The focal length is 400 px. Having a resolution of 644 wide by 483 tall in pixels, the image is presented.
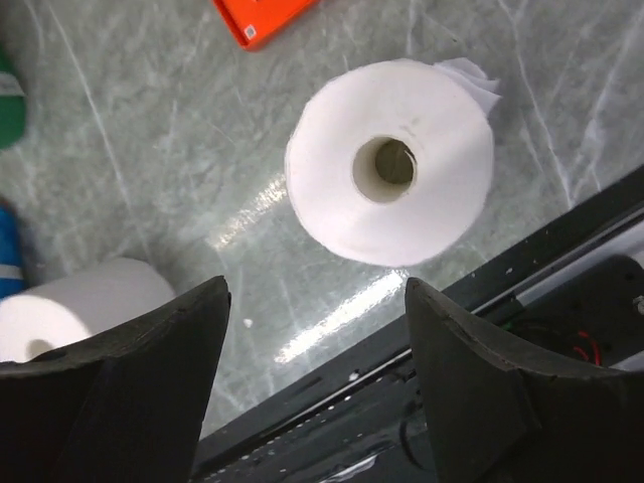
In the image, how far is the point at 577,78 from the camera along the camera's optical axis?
0.266 metres

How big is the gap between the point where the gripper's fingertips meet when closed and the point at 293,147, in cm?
10.2

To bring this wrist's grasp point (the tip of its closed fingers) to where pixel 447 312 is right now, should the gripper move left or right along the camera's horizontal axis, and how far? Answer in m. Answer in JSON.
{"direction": "right", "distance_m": 0.037}

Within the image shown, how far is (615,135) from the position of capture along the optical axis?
269 millimetres

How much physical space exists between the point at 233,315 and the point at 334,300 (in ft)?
0.334

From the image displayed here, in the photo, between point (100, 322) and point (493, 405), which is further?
point (100, 322)

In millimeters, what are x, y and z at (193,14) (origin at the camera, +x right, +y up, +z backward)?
(-111, 183, -319)

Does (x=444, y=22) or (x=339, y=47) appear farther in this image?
(x=339, y=47)

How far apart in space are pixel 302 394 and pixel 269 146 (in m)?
0.236

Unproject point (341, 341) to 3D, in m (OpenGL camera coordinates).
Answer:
(0.010, -0.092, -0.357)

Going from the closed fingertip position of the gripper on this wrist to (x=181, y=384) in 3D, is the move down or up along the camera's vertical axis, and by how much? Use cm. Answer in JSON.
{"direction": "down", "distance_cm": 2.0}

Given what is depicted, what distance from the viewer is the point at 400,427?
0.360m

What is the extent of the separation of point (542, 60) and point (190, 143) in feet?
0.925

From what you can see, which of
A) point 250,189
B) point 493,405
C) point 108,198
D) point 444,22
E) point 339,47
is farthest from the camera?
point 108,198

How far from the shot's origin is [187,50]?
12.89 inches

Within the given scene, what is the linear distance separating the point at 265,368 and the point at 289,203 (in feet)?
0.543

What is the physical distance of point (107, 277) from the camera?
13.59 inches

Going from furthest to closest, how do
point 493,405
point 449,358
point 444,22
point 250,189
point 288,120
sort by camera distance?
point 250,189
point 288,120
point 444,22
point 449,358
point 493,405

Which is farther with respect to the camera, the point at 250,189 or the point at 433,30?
the point at 250,189

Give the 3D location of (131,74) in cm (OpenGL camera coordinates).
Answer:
(-17.5, 14.5, -34.5)

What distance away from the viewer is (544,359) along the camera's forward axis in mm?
74

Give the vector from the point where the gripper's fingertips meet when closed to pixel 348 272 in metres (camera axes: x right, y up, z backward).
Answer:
(0.021, -0.009, -0.190)

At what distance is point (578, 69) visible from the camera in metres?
0.265

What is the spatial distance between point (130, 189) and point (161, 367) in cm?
32.7

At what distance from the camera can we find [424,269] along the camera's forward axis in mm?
323

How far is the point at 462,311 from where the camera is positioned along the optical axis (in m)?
0.108

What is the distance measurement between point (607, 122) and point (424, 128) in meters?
0.159
